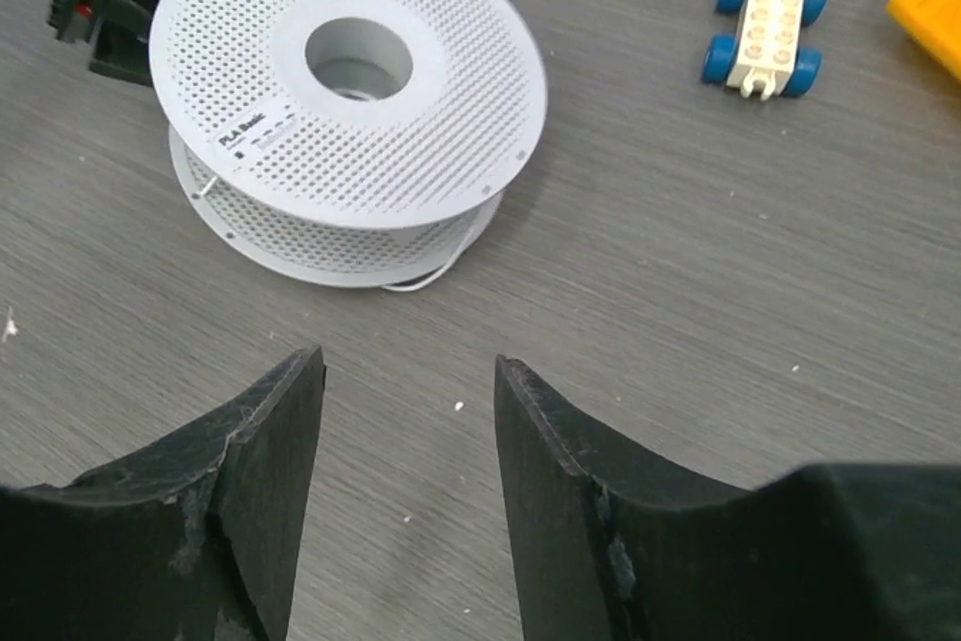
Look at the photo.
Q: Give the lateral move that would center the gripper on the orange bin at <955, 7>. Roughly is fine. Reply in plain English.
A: Taken left-right from the claw, the orange bin at <955, 7> is located 31 cm right.
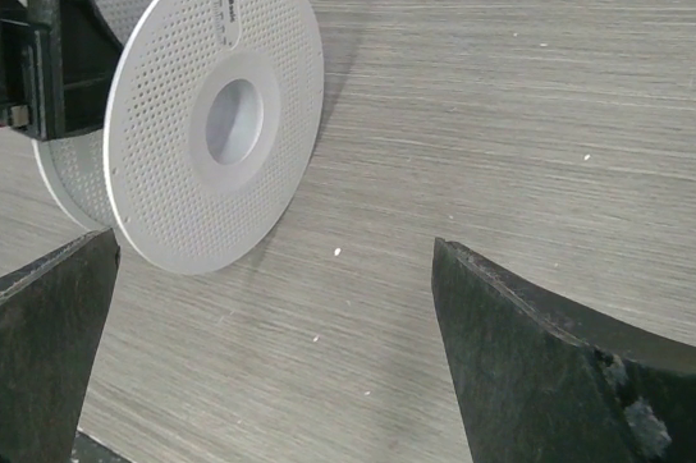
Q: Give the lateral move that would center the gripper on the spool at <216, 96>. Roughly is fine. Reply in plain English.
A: Taken left-right from the claw, the spool at <216, 96> is located 4 cm left.
